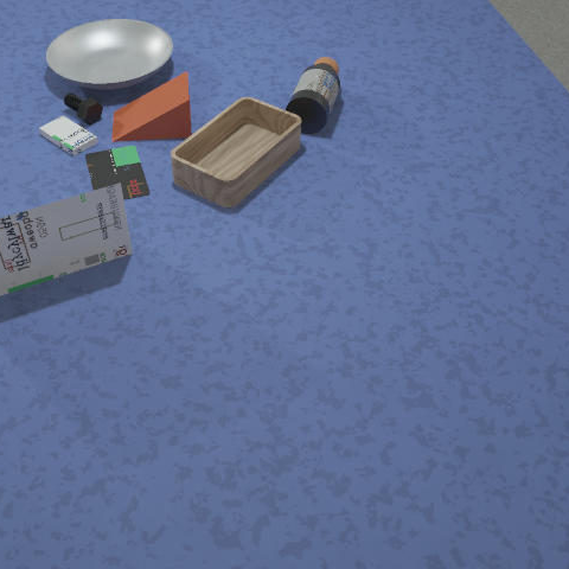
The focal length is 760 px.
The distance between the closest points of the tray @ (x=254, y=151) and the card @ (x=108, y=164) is 0.026 metres.
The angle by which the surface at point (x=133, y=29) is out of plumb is 40°.
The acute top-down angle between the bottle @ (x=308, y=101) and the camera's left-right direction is 75°.
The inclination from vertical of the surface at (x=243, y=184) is 0°.
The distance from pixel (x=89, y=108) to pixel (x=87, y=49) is 0.152 metres.
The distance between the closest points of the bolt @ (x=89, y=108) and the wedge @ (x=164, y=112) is 0.014 metres.
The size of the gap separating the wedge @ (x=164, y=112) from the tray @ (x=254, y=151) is 0.029 metres.
